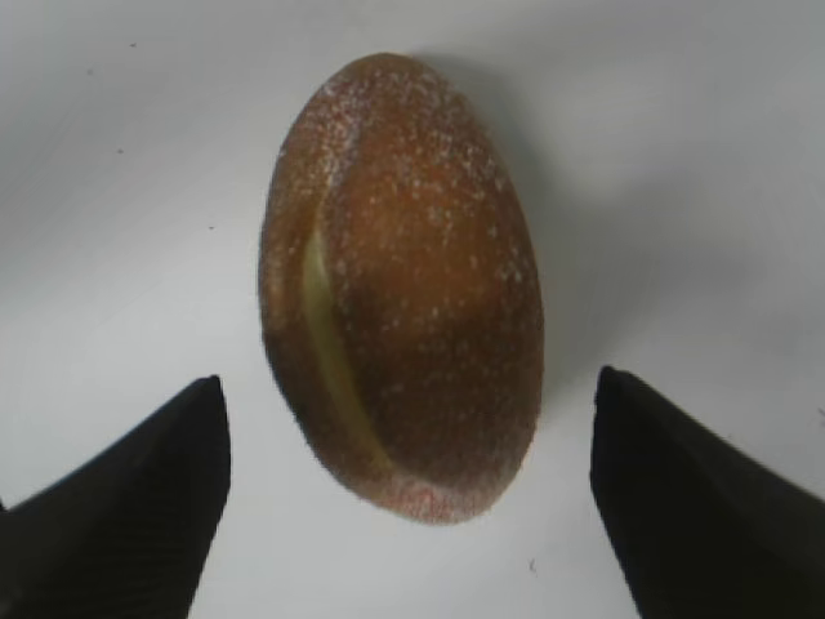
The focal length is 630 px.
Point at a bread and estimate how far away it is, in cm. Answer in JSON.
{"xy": [402, 319], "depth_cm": 12.6}
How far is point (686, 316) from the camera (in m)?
0.194
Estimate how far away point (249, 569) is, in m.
0.204
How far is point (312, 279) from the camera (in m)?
0.129
